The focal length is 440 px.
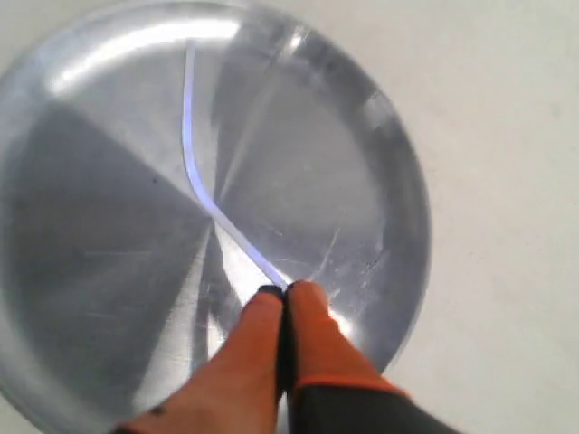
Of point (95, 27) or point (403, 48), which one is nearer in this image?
point (95, 27)

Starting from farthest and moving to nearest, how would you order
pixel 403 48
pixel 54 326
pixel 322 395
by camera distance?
pixel 403 48 > pixel 54 326 > pixel 322 395

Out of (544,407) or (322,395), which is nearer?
(322,395)

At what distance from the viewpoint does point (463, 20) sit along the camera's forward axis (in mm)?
335

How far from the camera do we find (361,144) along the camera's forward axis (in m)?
0.294

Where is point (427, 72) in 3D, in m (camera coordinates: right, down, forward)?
(0.099, -0.090, 0.320)

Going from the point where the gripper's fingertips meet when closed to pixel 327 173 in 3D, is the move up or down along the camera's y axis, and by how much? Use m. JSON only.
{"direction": "up", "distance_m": 0.048}

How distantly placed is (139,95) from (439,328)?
9.29 inches

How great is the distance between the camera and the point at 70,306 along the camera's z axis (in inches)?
9.49

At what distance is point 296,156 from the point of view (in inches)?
11.20

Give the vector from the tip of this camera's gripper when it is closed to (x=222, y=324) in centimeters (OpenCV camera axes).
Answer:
(-3.7, 4.0, 13.6)

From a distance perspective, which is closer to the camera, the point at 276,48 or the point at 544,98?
the point at 276,48

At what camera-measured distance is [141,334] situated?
247 millimetres

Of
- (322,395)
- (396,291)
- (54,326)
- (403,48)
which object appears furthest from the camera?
(403,48)

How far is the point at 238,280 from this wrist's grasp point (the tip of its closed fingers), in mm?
147

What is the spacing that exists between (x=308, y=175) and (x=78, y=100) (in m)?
0.142

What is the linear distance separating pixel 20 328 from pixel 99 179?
87 millimetres

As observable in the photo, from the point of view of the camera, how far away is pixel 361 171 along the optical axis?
0.956 ft

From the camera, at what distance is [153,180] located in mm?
264

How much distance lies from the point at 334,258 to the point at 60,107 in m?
0.182

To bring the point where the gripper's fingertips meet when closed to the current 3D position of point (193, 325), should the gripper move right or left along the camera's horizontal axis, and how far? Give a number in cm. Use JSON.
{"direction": "left", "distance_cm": 5.3}

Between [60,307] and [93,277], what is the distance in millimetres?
22

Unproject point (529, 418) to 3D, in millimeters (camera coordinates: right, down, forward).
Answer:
(152, 139, 283)

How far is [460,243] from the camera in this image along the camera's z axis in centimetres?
30.0

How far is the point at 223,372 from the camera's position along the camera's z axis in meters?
0.074

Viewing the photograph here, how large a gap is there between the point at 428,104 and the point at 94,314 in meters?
0.252

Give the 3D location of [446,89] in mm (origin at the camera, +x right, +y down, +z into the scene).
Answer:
(113, -78, 321)
